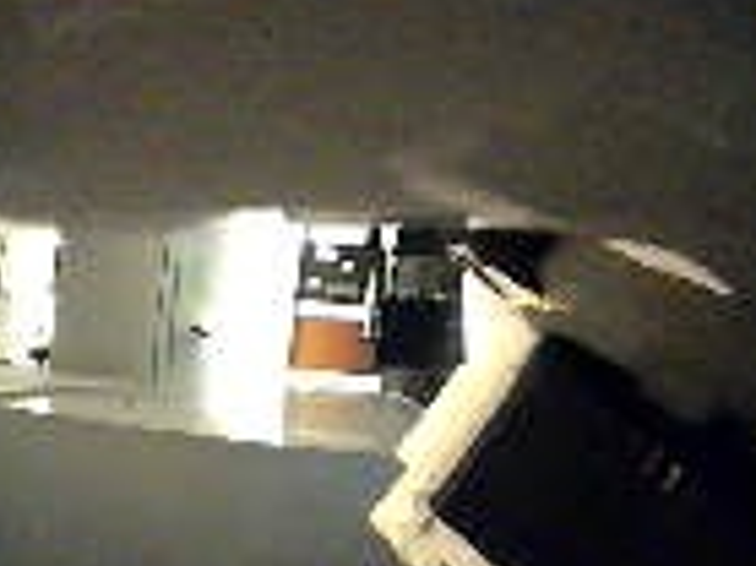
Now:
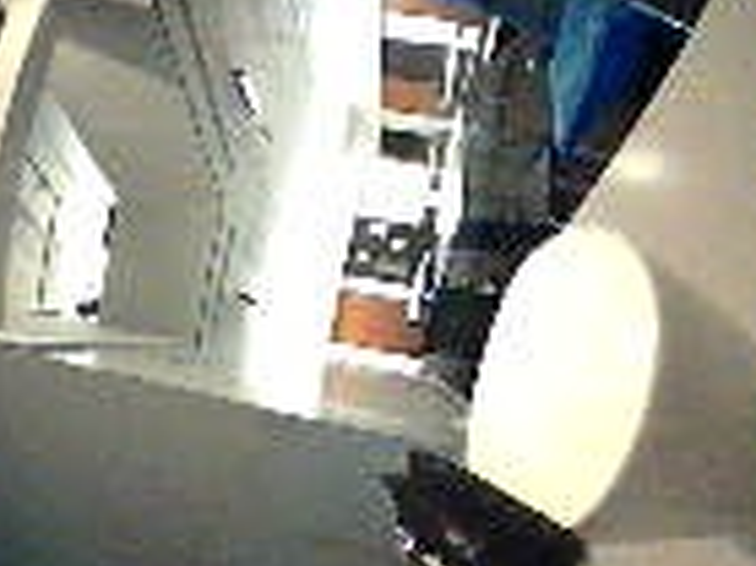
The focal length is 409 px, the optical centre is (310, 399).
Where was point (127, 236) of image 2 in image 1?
[74, 277]
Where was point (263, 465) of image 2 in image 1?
[227, 497]
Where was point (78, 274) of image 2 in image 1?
[28, 320]
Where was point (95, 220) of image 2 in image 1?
[41, 263]
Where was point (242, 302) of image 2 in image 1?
[194, 335]
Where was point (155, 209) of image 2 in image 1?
[100, 247]
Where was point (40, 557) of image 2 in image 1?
out of view
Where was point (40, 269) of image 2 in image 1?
out of view
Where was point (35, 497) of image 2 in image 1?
out of view
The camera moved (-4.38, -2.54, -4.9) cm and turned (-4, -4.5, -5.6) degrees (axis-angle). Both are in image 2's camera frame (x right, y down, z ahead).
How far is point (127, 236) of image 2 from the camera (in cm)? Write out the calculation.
In image 1: (74, 277)
Lens distortion: too large to triangulate
Depth by eye: about 365.1 cm
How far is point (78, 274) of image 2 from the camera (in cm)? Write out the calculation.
In image 1: (28, 320)
Lens distortion: too large to triangulate
Depth by eye: about 434.9 cm
